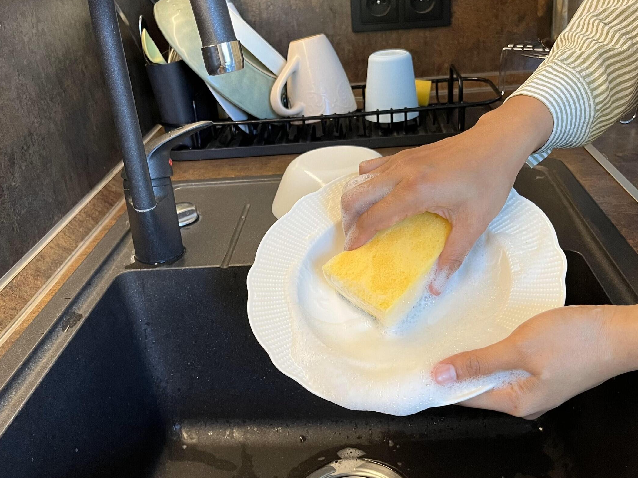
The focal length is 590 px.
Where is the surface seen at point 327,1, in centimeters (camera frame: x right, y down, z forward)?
(2, -49, 123)

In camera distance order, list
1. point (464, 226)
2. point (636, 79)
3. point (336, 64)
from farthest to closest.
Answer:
point (336, 64), point (636, 79), point (464, 226)

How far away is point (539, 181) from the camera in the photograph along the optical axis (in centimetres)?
84

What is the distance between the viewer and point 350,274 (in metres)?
0.60

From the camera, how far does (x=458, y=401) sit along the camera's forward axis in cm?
49

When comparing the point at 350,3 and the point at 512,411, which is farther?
the point at 350,3

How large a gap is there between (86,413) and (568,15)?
98cm

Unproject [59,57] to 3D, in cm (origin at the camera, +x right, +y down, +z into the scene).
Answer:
(-38, -27, 88)

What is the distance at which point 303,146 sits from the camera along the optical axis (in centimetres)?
104

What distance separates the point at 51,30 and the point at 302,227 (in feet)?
1.67

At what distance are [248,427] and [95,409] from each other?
214 mm

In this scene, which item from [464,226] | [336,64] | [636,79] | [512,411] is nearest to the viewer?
[512,411]

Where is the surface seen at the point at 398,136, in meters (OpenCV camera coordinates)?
(0.14, -0.18, 1.02)

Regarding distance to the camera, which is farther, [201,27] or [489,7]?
[489,7]

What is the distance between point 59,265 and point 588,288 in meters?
0.66

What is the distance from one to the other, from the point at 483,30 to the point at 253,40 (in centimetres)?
48

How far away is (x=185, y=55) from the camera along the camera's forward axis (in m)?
1.03

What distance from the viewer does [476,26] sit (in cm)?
123

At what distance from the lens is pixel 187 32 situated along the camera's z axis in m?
1.03

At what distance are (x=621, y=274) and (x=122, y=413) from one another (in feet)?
1.91

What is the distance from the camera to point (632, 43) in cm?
70

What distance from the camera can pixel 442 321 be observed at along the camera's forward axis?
23.2 inches

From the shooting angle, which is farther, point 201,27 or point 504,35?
point 504,35
